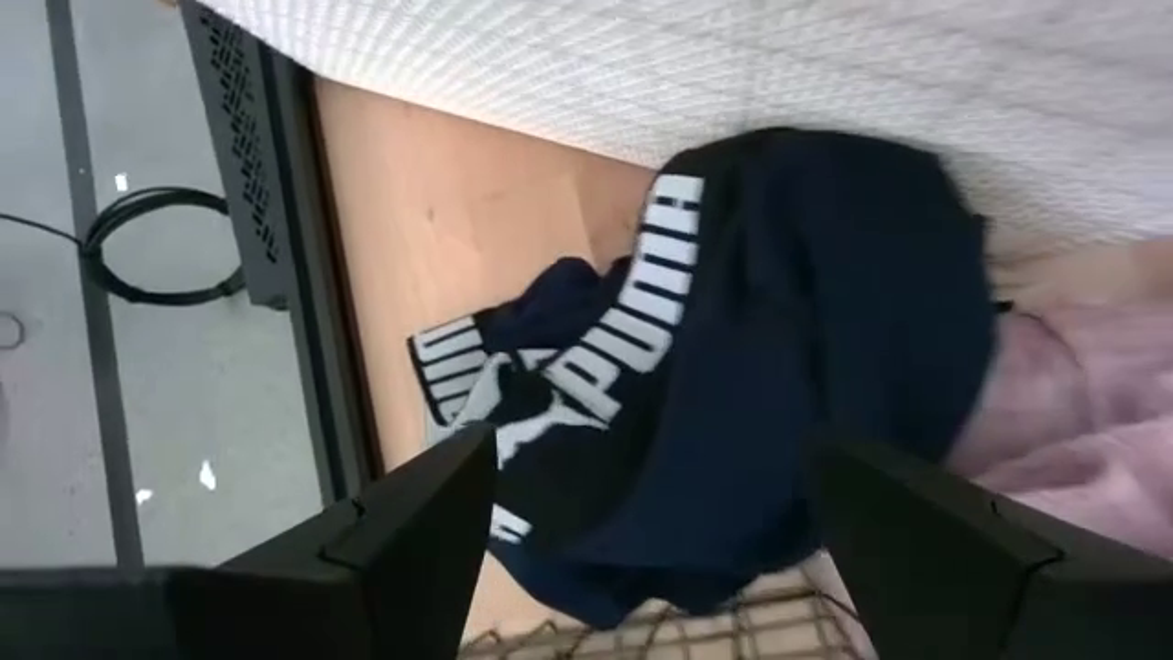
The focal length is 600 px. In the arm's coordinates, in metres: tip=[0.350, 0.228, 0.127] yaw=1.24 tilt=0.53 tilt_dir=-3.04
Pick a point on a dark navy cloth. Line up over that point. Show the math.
Dark navy cloth: at (735, 367)
Where the gripper would land: (672, 432)
Error right in the image ≈ 0.016 m
Error up in the image ≈ 0.016 m
Image right, in the arm's axes = (cos(yaw), sin(yaw)) = (cos(1.24), sin(1.24)) = (0.325, 0.946)
Image up, in the arm's axes = (-sin(yaw), cos(yaw)) = (-0.946, 0.325)
Move = error right · image right + error up · image up = 0.016 · (0.325, 0.946) + 0.016 · (-0.946, 0.325) = (-0.010, 0.020) m
New position = tip + move = (0.350, 0.228) + (-0.010, 0.020) = (0.340, 0.248) m
Distance to move = √((-0.010)² + 0.020²) = 0.022 m
Lined up already (within 0.02 m)? 0.022 ≥ 0.02, so no
